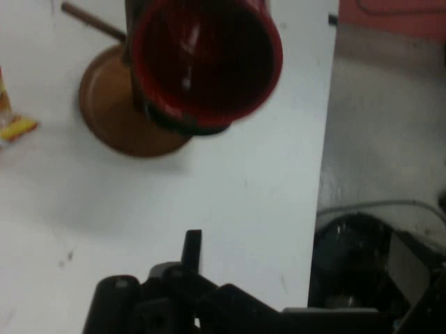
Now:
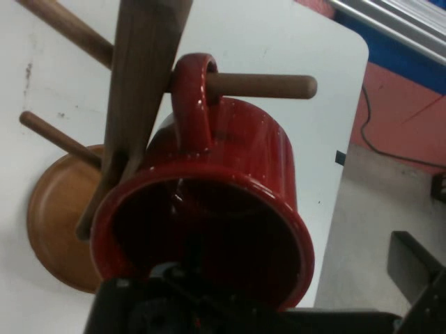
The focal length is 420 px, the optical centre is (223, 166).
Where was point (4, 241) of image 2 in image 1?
[68, 129]
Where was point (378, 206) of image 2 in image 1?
[393, 82]
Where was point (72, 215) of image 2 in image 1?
[114, 102]
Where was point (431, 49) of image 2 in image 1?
out of view
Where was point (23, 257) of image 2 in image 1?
[85, 140]
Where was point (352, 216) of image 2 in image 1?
[368, 96]
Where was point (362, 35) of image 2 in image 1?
out of view
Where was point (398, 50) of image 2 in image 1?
out of view
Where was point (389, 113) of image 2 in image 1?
out of view
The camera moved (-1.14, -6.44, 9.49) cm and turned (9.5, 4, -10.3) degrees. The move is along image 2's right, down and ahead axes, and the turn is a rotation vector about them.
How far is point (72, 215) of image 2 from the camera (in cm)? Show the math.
In image 1: (114, 102)
Lens distortion: small
With the camera's turn undone = (114, 102) rotated by (-9.5, -4, 10.3) degrees = (91, 150)
Parallax in y = 150 - 215 = -65 px
Pixels from centre = 150 - 166 = -16 px
Depth = (focal length × move down - pixels from centre × move ahead) / parallax = (420 × (-6.44) - (-16) × 9.49) / (-65) = (-2704.8 - (-151.84)) / (-65) = -2552.96 / (-65) = 39.3 cm
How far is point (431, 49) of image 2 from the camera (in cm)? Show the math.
In image 1: out of view, so can't triangulate
Depth by eye ≈ 81.0 cm
